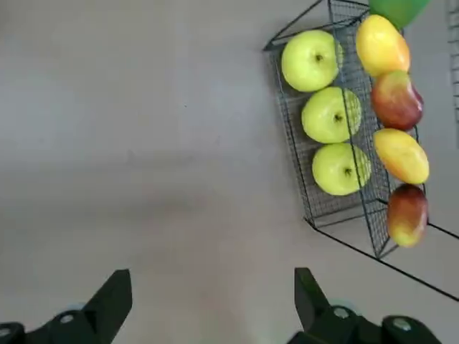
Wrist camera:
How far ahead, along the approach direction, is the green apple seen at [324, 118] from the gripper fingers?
38.3 centimetres

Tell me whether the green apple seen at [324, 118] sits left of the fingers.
No

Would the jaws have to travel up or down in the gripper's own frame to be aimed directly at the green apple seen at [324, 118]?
Up

